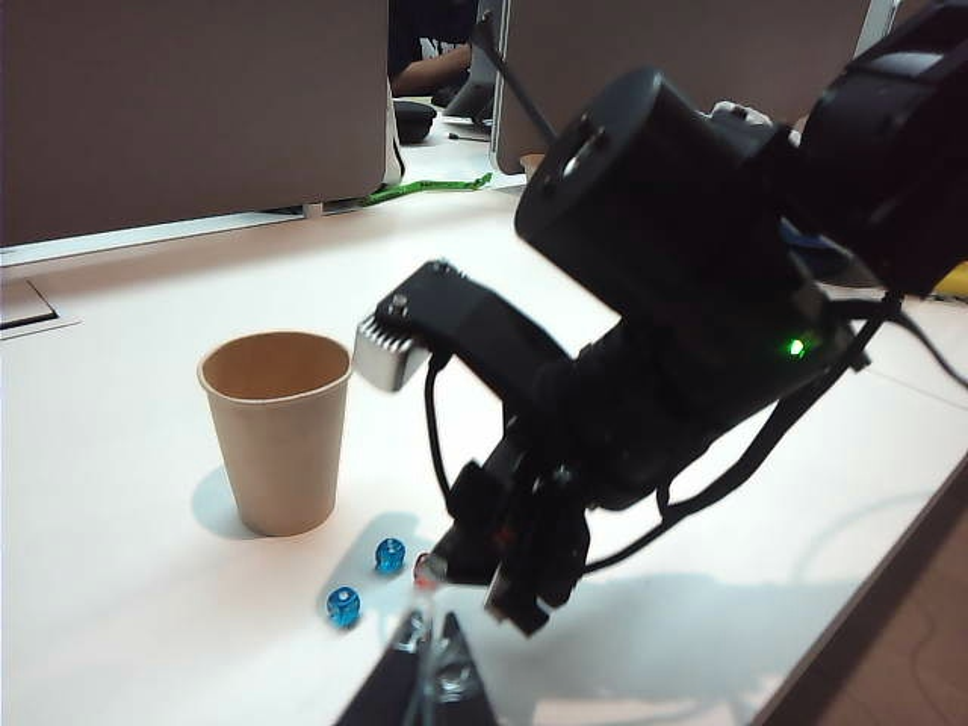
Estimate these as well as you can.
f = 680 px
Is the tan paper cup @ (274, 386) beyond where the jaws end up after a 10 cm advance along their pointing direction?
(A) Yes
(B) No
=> A
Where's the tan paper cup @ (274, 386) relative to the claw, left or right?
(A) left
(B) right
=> A
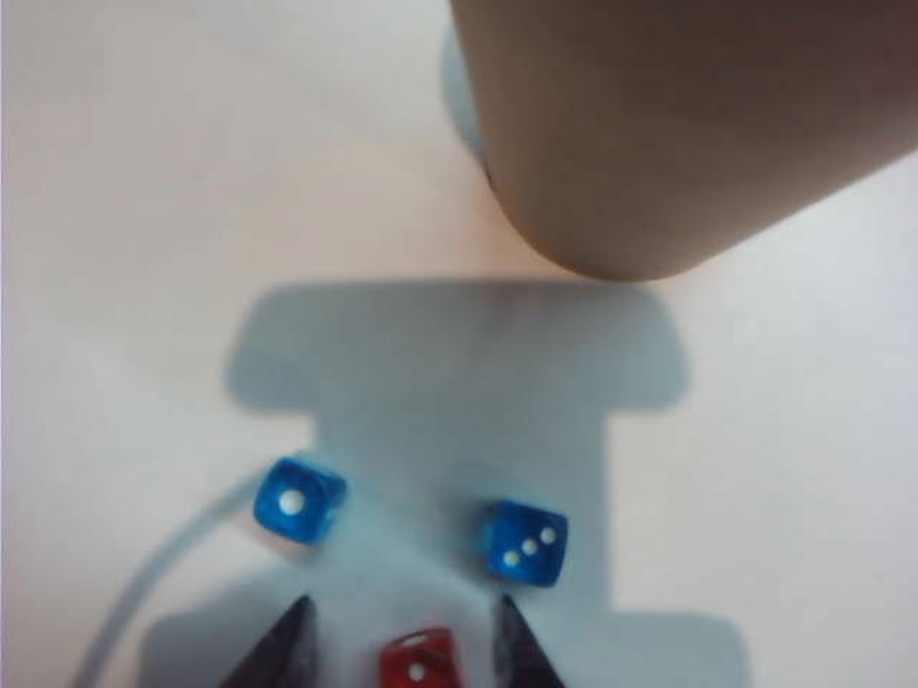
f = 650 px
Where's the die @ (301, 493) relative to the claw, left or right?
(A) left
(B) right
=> A
